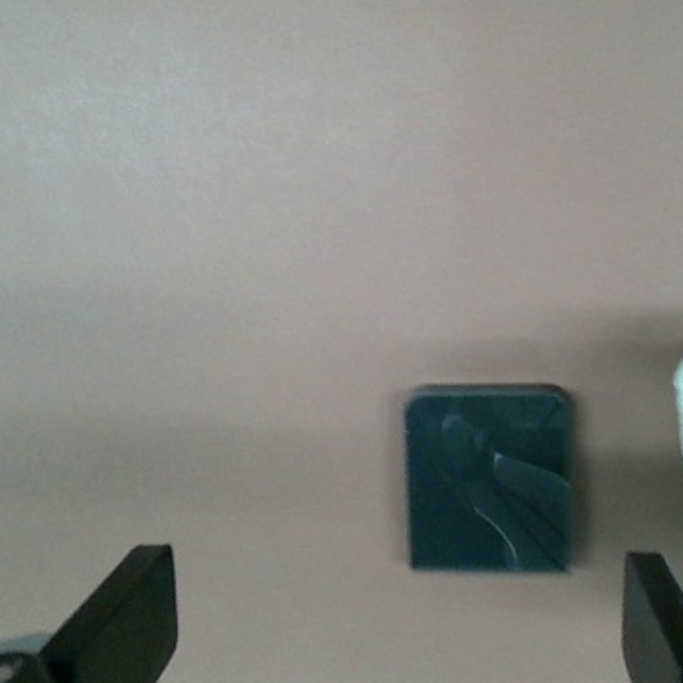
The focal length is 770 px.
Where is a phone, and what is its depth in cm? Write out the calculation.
Pixel: (492, 478)
Opposite edges: (488, 385), (488, 571)
Size in the image = 571 - 385 = 186 px
Real size ≈ 8.6 cm
Distance = focal length * real size / size in the image = 770 * 8.6 / 186 = 35.6 cm
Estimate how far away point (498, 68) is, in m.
0.333
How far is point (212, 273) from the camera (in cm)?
35.5
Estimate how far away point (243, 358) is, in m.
0.358
